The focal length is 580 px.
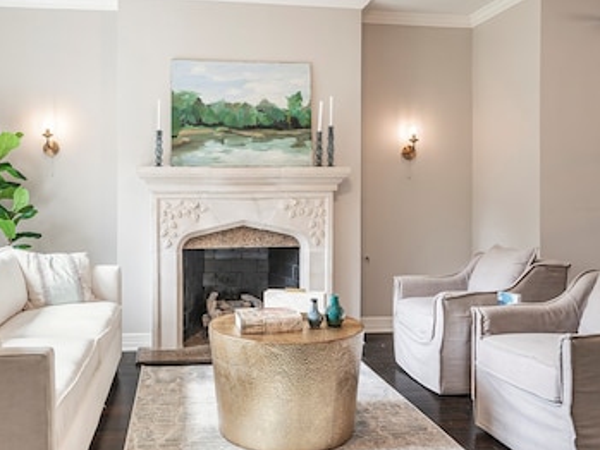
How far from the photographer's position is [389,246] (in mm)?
5594

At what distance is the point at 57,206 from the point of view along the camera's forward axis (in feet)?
16.1

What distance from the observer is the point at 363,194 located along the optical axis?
5532mm

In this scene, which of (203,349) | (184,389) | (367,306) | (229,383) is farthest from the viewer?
(367,306)

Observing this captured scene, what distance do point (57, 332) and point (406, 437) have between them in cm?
190

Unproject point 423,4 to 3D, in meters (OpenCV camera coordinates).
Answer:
(1.08, -1.95, 5.37)

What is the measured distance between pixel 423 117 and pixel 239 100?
72.4 inches

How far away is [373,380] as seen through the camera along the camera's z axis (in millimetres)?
3891

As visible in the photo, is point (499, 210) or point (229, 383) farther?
point (499, 210)

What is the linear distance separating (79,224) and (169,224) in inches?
36.1

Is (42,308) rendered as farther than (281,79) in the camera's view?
No

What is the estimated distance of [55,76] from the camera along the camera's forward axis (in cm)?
491

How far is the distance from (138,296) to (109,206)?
87 cm

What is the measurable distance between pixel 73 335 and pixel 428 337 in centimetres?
217

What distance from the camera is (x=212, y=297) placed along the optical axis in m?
5.16

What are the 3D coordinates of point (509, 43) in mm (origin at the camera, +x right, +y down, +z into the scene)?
(1789, -1557, 5286)

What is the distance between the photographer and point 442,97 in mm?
5723

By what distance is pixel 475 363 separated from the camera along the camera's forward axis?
10.4ft

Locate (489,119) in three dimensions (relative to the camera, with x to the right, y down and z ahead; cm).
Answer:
(171, -96, 554)

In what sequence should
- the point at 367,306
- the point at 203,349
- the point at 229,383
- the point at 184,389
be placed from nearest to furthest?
1. the point at 229,383
2. the point at 184,389
3. the point at 203,349
4. the point at 367,306

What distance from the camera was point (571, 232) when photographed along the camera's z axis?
4.93 m

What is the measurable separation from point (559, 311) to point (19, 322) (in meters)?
3.03

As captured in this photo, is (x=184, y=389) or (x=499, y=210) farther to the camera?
(x=499, y=210)
